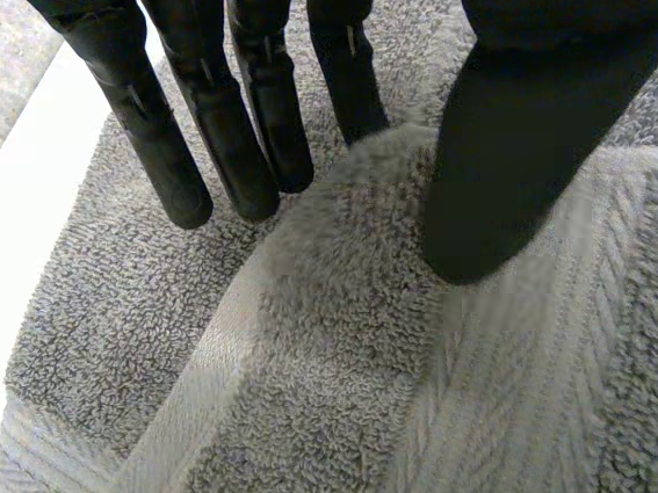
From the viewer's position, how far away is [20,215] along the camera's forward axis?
38.9 cm

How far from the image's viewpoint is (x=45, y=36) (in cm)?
50.4

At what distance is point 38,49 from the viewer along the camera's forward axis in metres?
0.499

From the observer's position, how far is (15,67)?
0.482 m

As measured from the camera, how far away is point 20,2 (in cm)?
48.4

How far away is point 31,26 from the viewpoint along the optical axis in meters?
0.493

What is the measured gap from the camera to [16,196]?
0.405 metres

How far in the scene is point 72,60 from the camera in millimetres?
481
